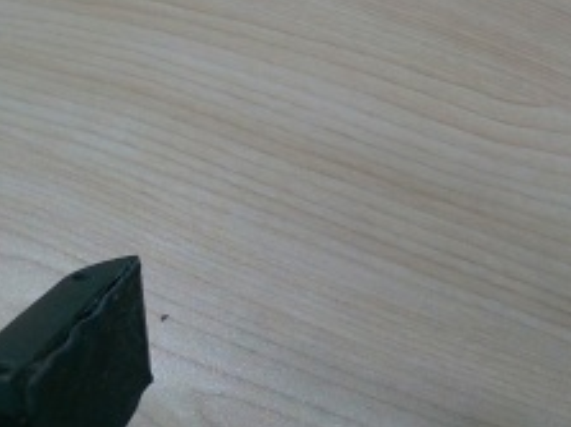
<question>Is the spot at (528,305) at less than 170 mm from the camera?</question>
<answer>yes</answer>
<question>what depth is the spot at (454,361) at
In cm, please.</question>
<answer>Around 12.8 cm.</answer>
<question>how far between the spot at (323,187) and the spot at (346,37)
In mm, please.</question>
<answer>About 67 mm apart.</answer>
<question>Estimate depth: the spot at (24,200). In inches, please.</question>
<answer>Depth: 6.3 in.</answer>
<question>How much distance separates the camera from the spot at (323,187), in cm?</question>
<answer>It's 15.9 cm away.</answer>
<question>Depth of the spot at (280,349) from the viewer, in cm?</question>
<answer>Depth: 13.2 cm.</answer>
